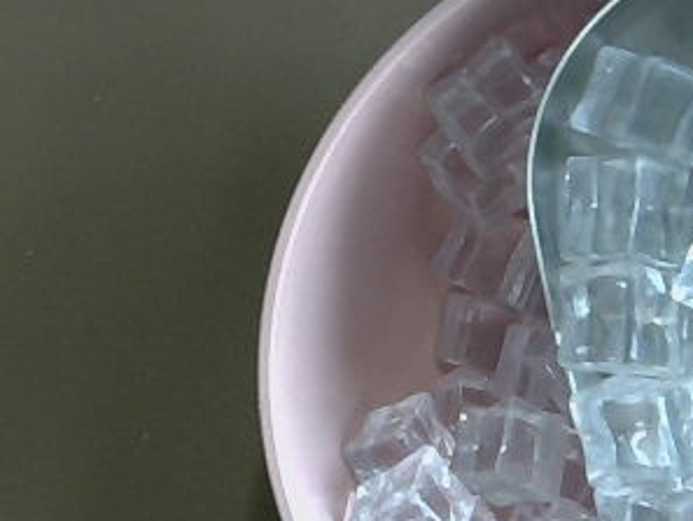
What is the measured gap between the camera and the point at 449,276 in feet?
1.002

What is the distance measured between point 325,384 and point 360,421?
0.078ft

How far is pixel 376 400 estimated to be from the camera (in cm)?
29.3

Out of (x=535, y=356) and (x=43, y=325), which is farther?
(x=43, y=325)

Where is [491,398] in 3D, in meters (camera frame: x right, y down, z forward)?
(0.039, 0.037, 0.290)

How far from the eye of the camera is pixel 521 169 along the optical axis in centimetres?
26.8

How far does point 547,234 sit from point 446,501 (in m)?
0.070

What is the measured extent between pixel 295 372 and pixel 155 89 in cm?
13.1

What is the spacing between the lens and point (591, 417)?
237mm

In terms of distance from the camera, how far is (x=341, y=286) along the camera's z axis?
0.267 metres

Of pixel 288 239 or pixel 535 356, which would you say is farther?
pixel 535 356

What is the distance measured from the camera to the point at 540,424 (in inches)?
10.61

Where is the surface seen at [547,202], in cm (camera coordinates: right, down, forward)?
(4.5, -1.3, 24.0)

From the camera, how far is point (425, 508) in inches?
10.14

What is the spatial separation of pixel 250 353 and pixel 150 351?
31 mm

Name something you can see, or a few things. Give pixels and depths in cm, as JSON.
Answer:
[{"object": "pink bowl", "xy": [379, 211], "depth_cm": 27.5}]

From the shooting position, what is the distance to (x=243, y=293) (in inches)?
13.08

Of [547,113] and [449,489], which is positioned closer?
[547,113]
